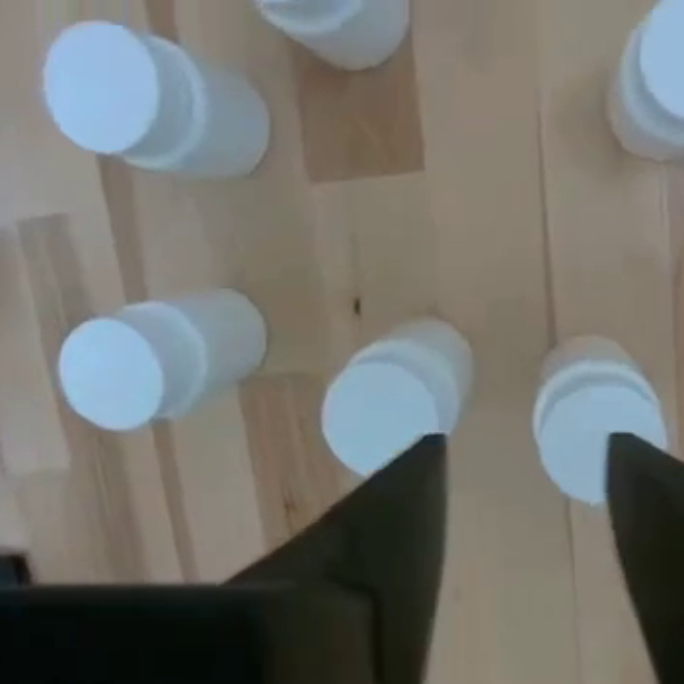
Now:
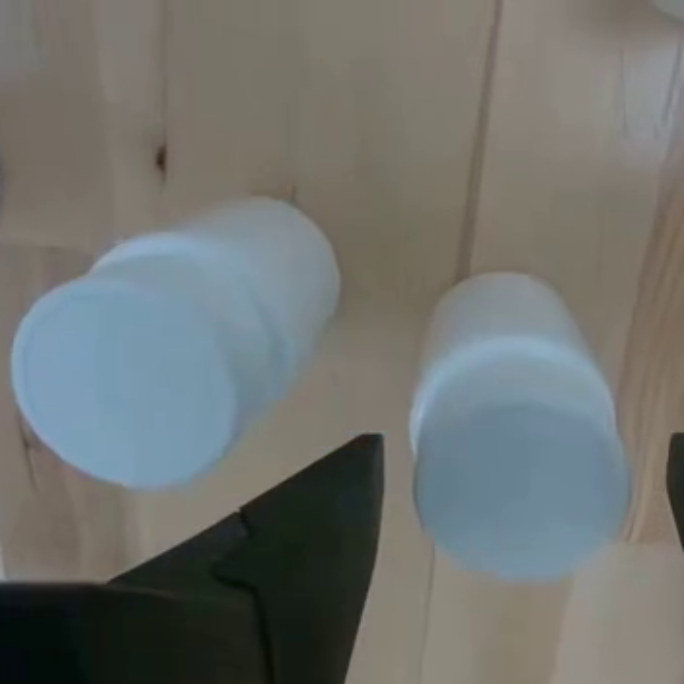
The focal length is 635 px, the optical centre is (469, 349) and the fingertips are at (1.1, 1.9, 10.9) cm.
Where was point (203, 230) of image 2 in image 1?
[398, 336]
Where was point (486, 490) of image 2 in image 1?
[582, 445]
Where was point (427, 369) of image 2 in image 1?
[537, 397]
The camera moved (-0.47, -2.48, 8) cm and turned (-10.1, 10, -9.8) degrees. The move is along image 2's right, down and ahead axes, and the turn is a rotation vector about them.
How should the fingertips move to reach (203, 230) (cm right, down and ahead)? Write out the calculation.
In image 1: (398, 336)
Lens distortion: small
Without the rotation = (398, 336) rotated by (10.1, -10, 9.8) degrees = (293, 198)
Parallax in x = 293 - 203 = 90 px
Pixels from centre = 293 - 469 = -176 px
Depth = (focal length · move right - pixels from centre · move ahead) / parallax = (635 · (-0.47) - (-176) · 8) / 90 = (-298.45 - (-1408)) / 90 = 1109.55 / 90 = 12.3 cm
Right of the camera = (x - centre x) · depth / focal length = (203 - 469) · 12.3 / 635 = -5.2 cm
Down from the camera = (y - centre y) · depth / focal length = (230 - 349) · 12.3 / 635 = -2.3 cm
From the fingertips = (right, down, depth) - fingertips = (-5.2, -2.3, 12.3) - (1.1, 1.9, 10.9) = (-6.3, -4.2, 1.4) cm
Would closing now pinch that exact spot? no
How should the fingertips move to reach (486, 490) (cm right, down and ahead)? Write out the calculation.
In image 1: (582, 445)
Lens distortion: small
Without the rotation = (582, 445) rotated by (10.1, -10, 9.8) degrees = (462, 340)
Parallax in y = 340 - 490 = -150 px
Pixels from centre = 340 - 349 = -9 px
Depth = (focal length · move down - pixels from centre · move ahead) / parallax = (635 · (-2.48) - (-9) · 8) / (-150) = (-1574.8 - (-72)) / (-150) = -1502.8 / (-150) = 10.0 cm
Right of the camera = (x - centre x) · depth / focal length = (486 - 469) · 10.0 / 635 = 0.3 cm
Down from the camera = (y - centre y) · depth / focal length = (490 - 349) · 10.0 / 635 = 2.2 cm
From the fingertips = (right, down, depth) - fingertips = (0.3, 2.2, 10.0) - (1.1, 1.9, 10.9) = (-0.8, 0.3, -0.9) cm
Would closing now pinch that exact spot? yes
